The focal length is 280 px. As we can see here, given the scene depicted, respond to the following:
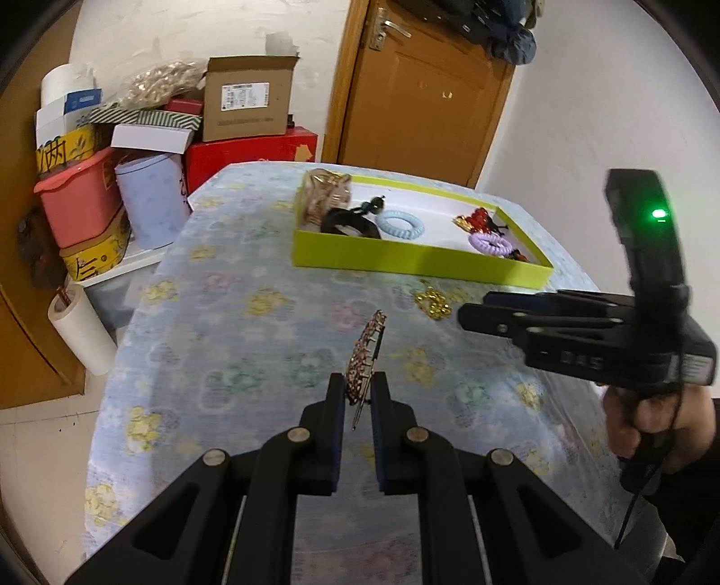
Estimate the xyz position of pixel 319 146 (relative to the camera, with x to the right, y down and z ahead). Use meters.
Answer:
(-0.136, -0.602, 0.896)

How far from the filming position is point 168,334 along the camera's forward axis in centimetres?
15.2

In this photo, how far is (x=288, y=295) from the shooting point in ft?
0.645

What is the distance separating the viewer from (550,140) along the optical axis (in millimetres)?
913

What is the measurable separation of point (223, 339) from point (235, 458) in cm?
10.5

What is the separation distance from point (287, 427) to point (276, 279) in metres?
0.116

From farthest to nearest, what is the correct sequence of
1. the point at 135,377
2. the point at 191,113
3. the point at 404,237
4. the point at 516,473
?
the point at 191,113 > the point at 404,237 > the point at 135,377 > the point at 516,473

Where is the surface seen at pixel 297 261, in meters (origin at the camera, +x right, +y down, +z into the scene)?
(-0.048, -0.038, 0.218)

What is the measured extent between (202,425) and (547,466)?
8.31 inches

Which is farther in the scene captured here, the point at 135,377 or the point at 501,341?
the point at 501,341

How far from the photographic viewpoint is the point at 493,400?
161mm

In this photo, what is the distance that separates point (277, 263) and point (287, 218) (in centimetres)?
7.9

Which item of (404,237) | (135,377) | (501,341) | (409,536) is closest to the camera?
(409,536)

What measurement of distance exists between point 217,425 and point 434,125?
128.1 centimetres

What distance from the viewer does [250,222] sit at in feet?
0.849

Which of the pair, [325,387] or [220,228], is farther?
[220,228]

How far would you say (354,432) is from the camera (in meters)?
0.135

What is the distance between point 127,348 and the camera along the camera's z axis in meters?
0.135

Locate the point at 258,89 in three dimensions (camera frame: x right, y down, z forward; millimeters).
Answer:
(-261, -589, 533)

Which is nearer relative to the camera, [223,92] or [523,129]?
[223,92]

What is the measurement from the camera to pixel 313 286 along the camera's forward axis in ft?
0.680

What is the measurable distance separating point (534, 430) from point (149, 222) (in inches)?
32.83

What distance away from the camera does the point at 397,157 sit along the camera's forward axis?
1.033 m
